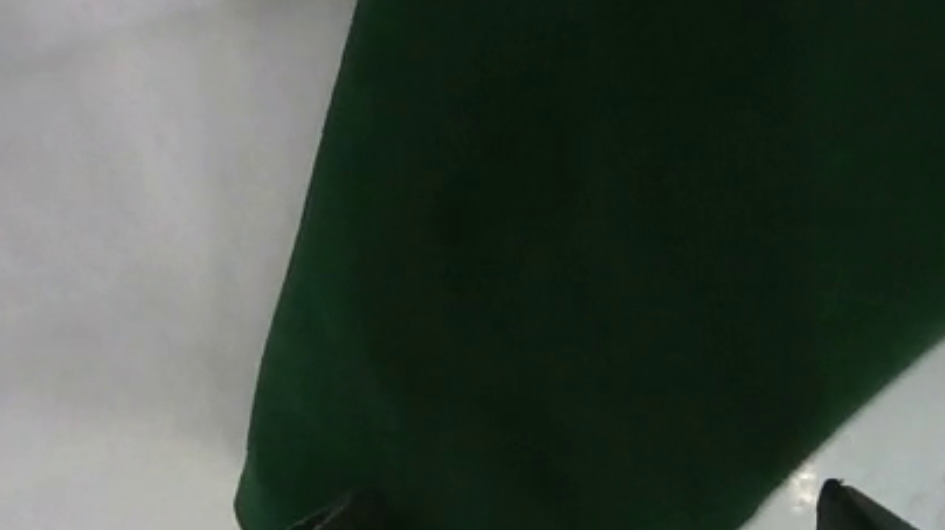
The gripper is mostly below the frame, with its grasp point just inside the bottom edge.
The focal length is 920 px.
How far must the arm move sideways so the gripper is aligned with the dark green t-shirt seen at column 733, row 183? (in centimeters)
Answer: 2.4 cm to the right, approximately.
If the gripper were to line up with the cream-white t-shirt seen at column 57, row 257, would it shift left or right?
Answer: I'd say left.
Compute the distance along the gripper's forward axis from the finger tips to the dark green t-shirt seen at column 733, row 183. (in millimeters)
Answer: Roughly 48 mm.
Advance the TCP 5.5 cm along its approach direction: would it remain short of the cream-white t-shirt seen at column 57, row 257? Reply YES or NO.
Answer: NO
